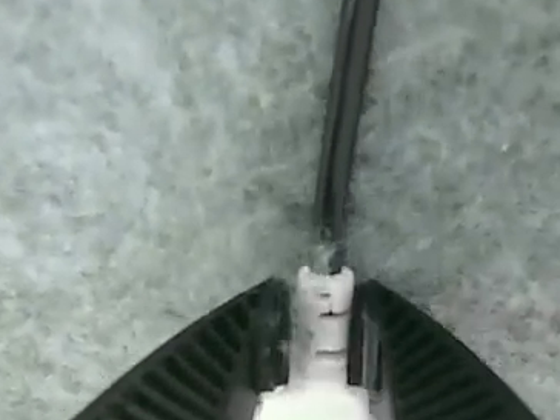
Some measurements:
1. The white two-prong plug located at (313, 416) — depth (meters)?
It's roughly 0.123 meters from the lens.
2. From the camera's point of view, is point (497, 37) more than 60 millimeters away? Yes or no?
yes
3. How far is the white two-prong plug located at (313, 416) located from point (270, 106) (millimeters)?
About 54 millimeters, straight-line.
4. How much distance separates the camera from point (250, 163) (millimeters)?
About 115 millimeters.
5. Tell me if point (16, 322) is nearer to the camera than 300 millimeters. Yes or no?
yes
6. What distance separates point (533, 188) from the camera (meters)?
Maybe 0.112 meters.
